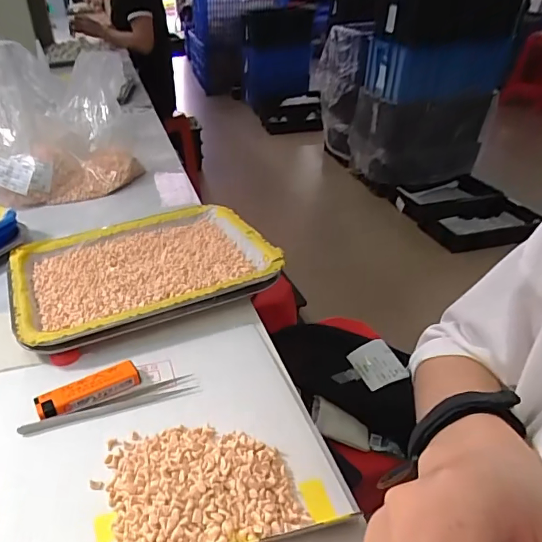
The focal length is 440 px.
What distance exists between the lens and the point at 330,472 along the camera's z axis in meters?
0.284

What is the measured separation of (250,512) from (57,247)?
37.5 cm

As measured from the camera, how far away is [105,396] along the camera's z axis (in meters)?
0.317

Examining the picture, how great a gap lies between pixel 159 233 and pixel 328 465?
335 millimetres

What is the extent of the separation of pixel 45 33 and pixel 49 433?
1.886 meters

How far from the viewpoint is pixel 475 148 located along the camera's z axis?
8.450 ft

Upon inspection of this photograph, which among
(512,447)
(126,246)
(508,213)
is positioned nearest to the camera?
(512,447)

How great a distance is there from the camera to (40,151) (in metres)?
0.648

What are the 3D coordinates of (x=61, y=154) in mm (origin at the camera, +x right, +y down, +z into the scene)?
(-313, -171, 647)

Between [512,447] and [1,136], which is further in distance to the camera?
[1,136]

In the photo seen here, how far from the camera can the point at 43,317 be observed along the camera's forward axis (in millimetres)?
384

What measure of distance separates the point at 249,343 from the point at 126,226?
22.8cm

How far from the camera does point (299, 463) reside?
28.5 cm

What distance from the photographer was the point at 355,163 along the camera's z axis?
2.670 metres

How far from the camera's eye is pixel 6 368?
350 mm

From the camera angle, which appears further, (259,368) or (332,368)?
(332,368)

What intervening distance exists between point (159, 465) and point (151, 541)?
0.046 m

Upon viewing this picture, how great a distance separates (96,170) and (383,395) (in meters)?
0.529

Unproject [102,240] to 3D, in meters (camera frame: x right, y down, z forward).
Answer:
(-0.196, -0.033, 0.497)

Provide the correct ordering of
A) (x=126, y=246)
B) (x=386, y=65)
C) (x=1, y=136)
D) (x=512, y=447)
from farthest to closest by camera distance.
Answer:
(x=386, y=65) > (x=1, y=136) > (x=126, y=246) > (x=512, y=447)

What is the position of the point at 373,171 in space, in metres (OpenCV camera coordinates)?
(0.464, -0.453, 2.332)

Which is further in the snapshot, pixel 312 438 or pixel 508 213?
pixel 508 213

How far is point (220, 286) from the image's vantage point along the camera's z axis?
0.414 metres
